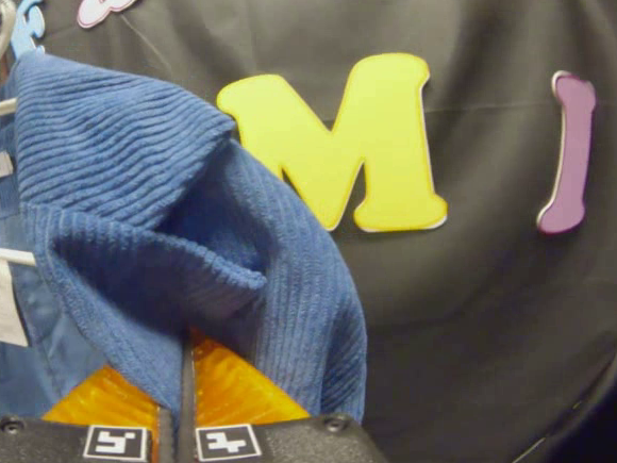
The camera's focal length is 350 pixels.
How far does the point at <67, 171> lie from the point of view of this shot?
8.0 cm
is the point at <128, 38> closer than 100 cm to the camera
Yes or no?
Yes
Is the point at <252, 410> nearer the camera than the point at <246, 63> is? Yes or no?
Yes
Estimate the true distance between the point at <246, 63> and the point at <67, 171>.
52.0 cm
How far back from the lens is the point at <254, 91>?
50.8 cm
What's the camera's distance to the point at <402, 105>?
47.0 cm
